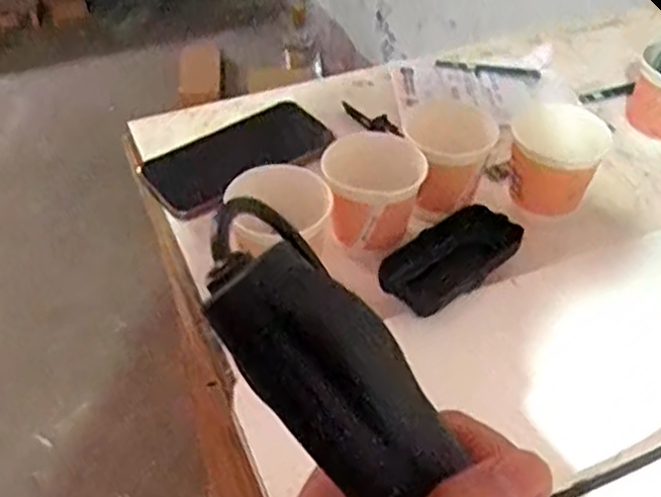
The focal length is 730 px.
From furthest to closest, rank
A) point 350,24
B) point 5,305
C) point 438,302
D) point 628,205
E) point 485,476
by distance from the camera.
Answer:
point 350,24 → point 5,305 → point 628,205 → point 438,302 → point 485,476

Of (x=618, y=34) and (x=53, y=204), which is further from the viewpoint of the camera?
(x=53, y=204)

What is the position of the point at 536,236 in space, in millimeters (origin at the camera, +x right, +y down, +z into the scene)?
(155, -9, 549)

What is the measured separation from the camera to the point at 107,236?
1.601 metres

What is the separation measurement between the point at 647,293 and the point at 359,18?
1.397 m

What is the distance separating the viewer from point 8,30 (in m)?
2.134

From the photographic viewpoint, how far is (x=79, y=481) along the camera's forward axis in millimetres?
1132

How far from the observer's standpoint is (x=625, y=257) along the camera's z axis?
0.535 metres

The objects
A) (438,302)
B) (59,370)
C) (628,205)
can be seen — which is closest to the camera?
(438,302)

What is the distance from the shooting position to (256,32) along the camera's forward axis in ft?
7.355

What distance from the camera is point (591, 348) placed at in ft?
1.553

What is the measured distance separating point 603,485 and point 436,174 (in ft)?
0.759

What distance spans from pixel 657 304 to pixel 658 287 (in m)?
0.015

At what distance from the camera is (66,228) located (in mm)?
1580

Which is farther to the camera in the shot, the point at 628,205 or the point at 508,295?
the point at 628,205

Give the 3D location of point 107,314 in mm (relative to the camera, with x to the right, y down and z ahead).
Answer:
(-487, 143, 1577)

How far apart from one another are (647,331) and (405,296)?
0.162 meters

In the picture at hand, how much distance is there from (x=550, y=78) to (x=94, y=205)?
3.929ft

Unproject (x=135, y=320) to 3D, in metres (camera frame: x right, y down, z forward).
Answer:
(-0.339, 0.125, 1.257)

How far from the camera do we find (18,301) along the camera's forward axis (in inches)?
56.40

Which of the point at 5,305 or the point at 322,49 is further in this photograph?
the point at 322,49

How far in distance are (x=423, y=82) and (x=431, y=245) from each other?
234 millimetres

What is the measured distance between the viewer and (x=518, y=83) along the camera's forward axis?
700 millimetres
